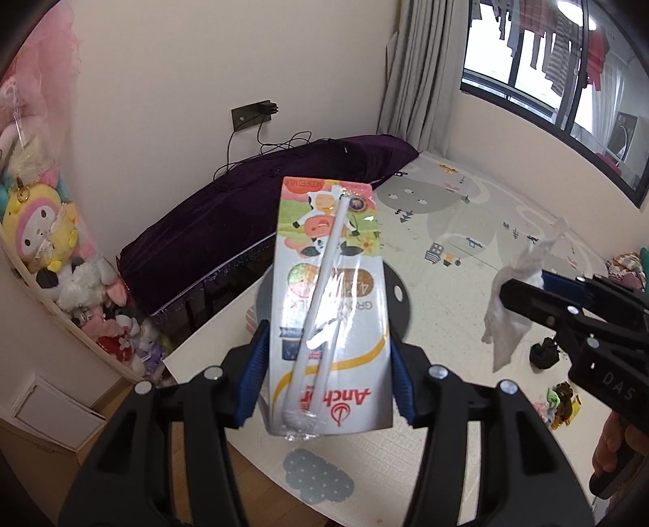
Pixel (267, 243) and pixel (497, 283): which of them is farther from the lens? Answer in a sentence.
Of pixel (267, 243) and pixel (497, 283), the camera is farther from pixel (267, 243).

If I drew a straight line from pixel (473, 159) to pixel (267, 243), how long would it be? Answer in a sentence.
The actual distance between pixel (473, 159) and pixel (267, 243) is close to 137.8 centimeters.

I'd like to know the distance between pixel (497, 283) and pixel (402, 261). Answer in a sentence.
The segment joining pixel (497, 283) and pixel (402, 261) has a length of 64.8 centimeters.

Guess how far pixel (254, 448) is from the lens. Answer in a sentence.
The z-distance from the camera to pixel (254, 448) is 39.3 centimeters.

